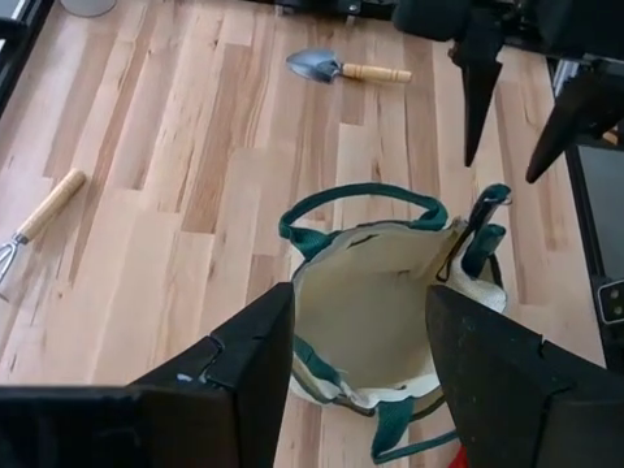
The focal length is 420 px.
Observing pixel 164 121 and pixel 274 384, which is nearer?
pixel 274 384

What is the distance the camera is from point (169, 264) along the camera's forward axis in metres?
0.46

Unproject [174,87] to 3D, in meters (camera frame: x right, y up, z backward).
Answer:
(-0.179, 0.191, -0.554)

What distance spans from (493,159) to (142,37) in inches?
19.92

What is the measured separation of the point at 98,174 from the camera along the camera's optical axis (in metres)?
0.49

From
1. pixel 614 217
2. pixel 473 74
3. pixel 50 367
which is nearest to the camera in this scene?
pixel 473 74

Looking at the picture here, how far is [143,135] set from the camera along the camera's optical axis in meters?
0.52

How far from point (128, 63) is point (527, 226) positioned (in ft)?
1.84

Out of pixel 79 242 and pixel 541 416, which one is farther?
pixel 79 242

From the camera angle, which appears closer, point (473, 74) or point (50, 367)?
point (473, 74)

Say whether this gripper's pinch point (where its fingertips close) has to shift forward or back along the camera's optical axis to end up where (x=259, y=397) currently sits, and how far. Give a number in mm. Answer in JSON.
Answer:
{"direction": "back", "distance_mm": 38}

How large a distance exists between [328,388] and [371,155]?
328 millimetres

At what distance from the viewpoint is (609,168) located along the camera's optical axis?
1.68 m

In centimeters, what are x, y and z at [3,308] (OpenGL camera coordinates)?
(-31.0, -7.5, -42.6)

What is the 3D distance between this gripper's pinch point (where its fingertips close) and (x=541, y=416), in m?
0.06

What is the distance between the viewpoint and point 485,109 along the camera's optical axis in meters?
0.27

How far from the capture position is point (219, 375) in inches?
2.46

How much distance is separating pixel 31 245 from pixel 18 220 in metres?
0.04

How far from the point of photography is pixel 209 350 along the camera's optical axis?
71mm

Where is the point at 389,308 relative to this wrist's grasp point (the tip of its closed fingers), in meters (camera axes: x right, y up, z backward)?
(0.071, -0.062, -0.348)

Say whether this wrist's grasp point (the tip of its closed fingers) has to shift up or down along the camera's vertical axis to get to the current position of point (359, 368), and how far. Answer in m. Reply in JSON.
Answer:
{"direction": "down", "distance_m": 0.116}

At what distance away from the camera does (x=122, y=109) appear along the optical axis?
20.97 inches

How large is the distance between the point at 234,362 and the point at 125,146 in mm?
510

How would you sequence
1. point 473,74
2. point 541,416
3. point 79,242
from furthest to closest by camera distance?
1. point 79,242
2. point 473,74
3. point 541,416

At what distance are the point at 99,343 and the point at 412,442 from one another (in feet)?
1.07

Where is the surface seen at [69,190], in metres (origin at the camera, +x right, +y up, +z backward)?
(-0.268, 0.048, -0.471)

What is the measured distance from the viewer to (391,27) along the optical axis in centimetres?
63.6
